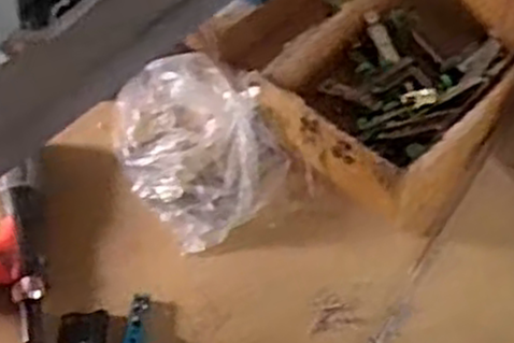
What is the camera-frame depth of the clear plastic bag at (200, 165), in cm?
94.8
